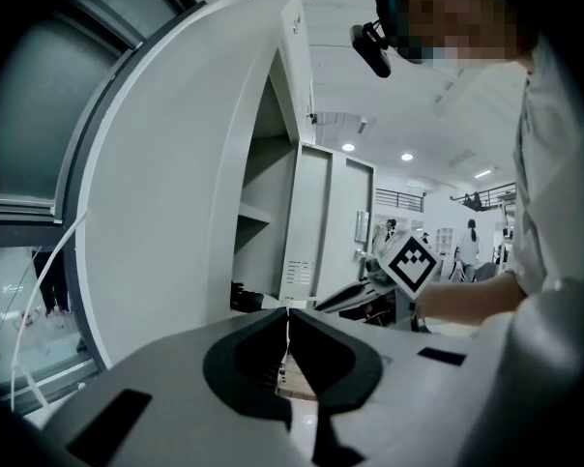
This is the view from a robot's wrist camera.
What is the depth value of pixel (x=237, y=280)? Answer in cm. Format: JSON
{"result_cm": 39.0}
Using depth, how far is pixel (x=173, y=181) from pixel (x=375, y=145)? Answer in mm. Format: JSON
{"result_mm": 4981}
